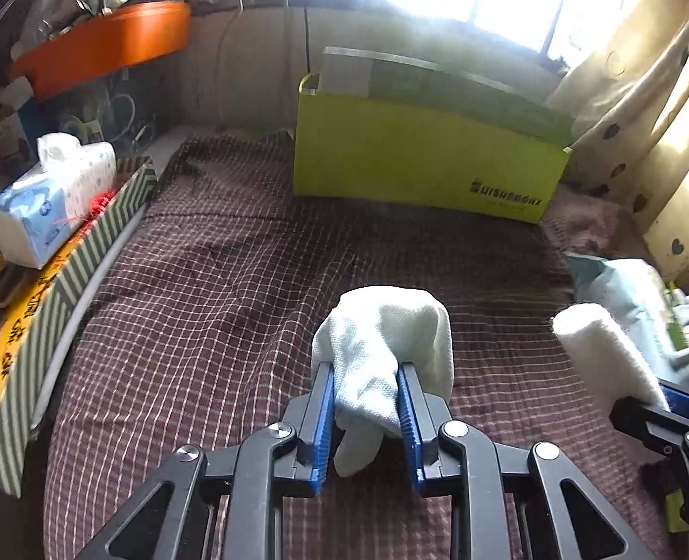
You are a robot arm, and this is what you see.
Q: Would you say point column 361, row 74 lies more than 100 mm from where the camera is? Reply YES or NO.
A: YES.
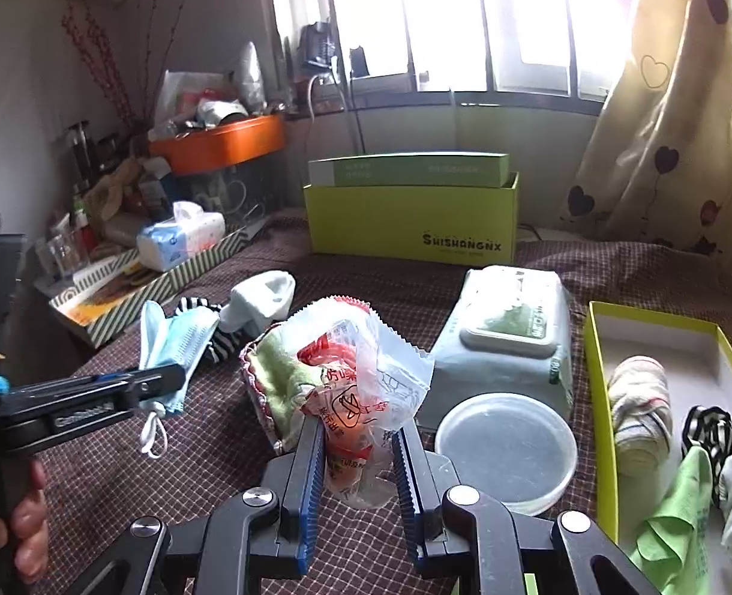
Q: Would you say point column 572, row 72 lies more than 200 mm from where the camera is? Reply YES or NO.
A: YES.
